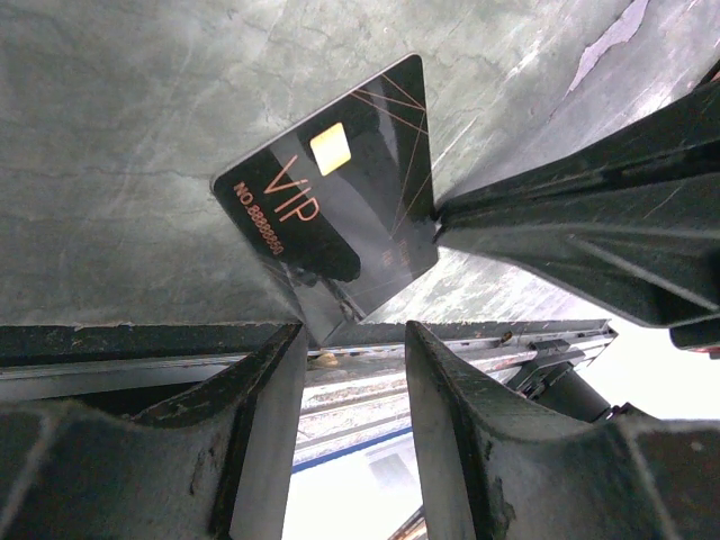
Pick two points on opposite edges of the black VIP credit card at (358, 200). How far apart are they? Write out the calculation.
Real size: about 5.4 cm
Edge pixels: (266, 265), (428, 152)
Size in pixels = sqrt((428 - 266)^2 + (265 - 152)^2) = 198 px
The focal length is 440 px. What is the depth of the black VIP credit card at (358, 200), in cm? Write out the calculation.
Distance = focal length * real size / size in pixels = 440 * 5.4 / 198 = 12.0 cm
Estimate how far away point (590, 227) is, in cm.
10.9
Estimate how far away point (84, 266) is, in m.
0.08
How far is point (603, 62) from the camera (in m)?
0.14
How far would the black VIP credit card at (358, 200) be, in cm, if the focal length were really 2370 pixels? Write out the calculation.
Distance = focal length * real size / size in pixels = 2370 * 5.4 / 198 = 64.6 cm
